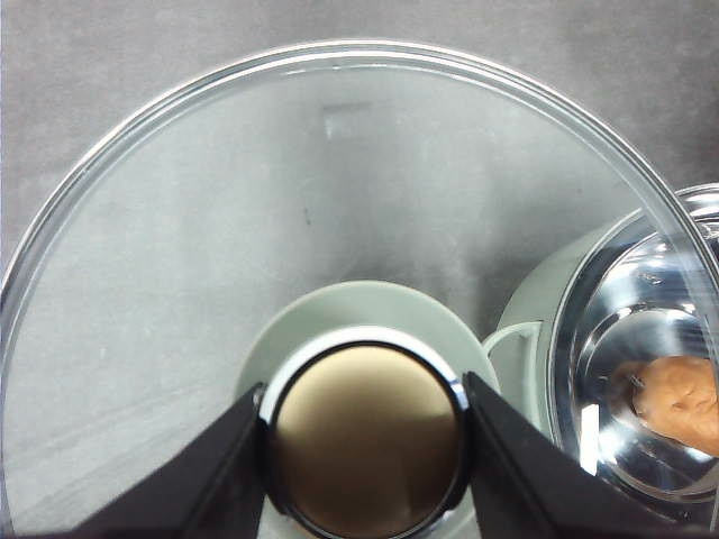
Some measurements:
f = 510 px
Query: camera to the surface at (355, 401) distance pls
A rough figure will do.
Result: approximately 10 centimeters
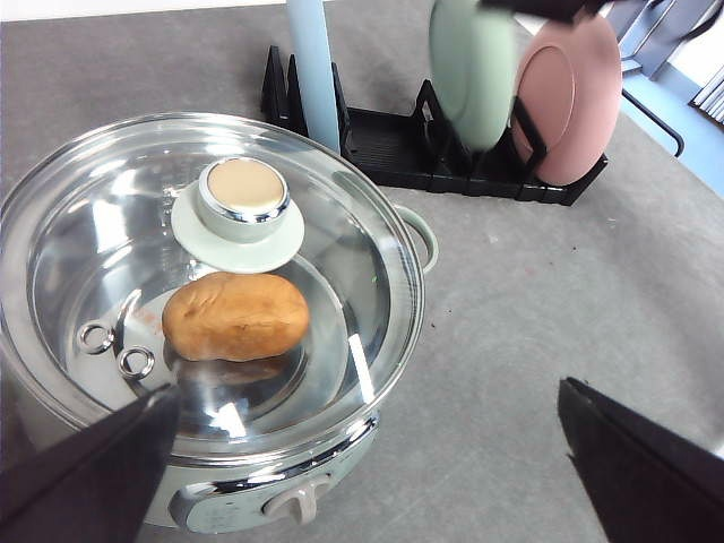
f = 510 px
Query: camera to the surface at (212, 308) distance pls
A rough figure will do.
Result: approximately 33 centimeters
